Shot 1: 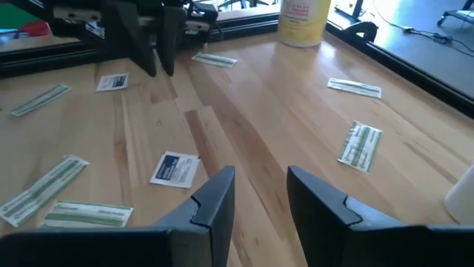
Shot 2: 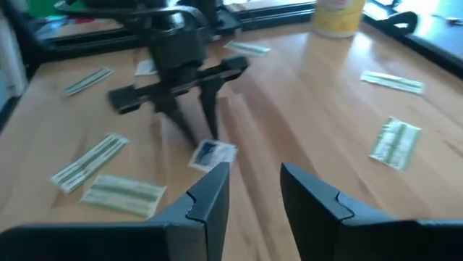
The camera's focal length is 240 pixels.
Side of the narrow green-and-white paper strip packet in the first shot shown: right.
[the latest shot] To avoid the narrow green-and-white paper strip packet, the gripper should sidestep right.
